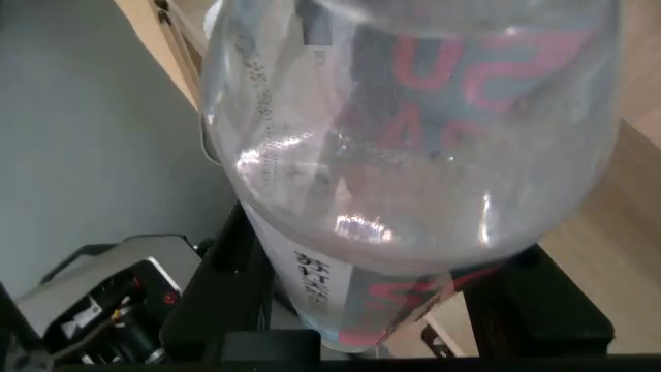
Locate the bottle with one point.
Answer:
[413, 154]

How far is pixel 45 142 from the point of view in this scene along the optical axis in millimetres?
1149

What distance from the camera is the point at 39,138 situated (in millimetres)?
1153

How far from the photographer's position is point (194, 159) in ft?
3.748
